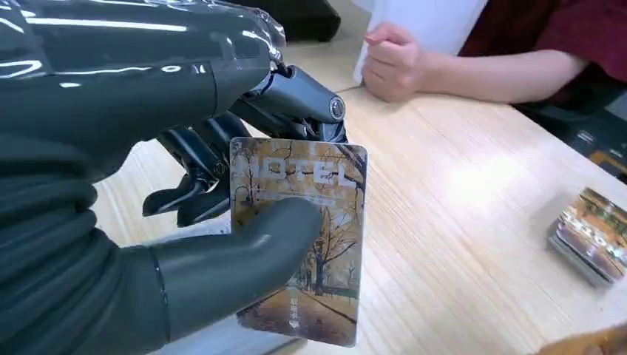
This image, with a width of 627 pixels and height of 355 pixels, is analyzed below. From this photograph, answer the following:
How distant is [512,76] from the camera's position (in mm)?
432

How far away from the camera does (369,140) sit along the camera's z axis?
13.40 inches

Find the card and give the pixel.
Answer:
[339,262]

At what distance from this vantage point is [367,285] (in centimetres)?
23.3
